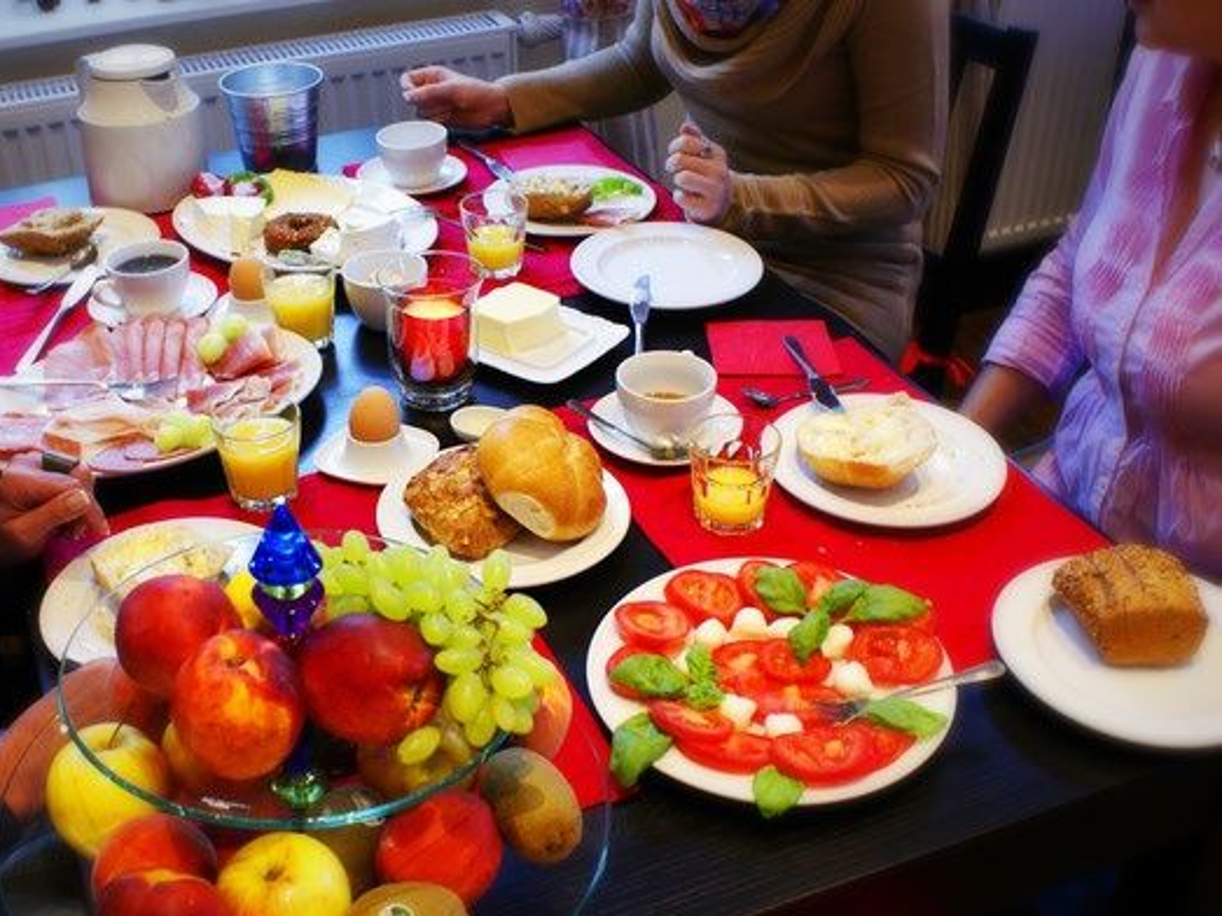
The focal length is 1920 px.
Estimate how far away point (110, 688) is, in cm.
106.8
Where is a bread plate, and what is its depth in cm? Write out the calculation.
Position in the image: (526, 545)
Edge pixels: (375, 522), (620, 543)
Span in the image = √((620 - 375)² + (543 - 522)²) = 246 px
Physical span ≈ 17.5 cm
Depth = focal length · physical span / span in the image = 1920 · 17.5 / 246 = 136.6 cm
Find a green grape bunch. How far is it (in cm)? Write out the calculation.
Position in the image: (452, 629)
Edge pixels: (349, 531), (533, 716)
Span in the image = √((533 - 349)² + (716 - 531)²) = 261 px
Physical span ≈ 13.8 cm
Depth = focal length · physical span / span in the image = 1920 · 13.8 / 261 = 101.5 cm
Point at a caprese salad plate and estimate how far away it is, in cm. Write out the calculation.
Position in the image: (769, 681)
Edge pixels: (587, 671), (952, 695)
Span in the image = √((952 - 587)² + (695 - 671)²) = 366 px
Physical span ≈ 23.4 cm
Depth = focal length · physical span / span in the image = 1920 · 23.4 / 366 = 122.8 cm
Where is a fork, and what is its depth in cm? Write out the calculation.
Position in the image: (914, 690)
Edge pixels: (823, 713), (1003, 667)
Span in the image = √((1003 - 823)² + (713 - 667)²) = 186 px
Physical span ≈ 11.6 cm
Depth = focal length · physical span / span in the image = 1920 · 11.6 / 186 = 119.7 cm
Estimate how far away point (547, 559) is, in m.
1.36
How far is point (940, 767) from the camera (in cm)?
119.6
